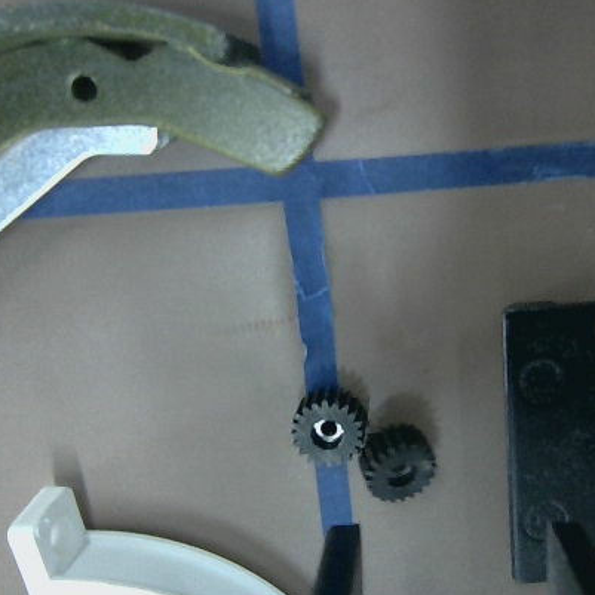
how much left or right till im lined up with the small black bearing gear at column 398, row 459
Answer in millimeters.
13 mm to the left
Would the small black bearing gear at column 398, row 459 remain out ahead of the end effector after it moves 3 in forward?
No
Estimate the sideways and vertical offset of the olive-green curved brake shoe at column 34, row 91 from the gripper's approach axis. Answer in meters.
0.101 m to the left, 0.111 m up
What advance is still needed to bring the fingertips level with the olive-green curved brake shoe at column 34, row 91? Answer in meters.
0.017 m
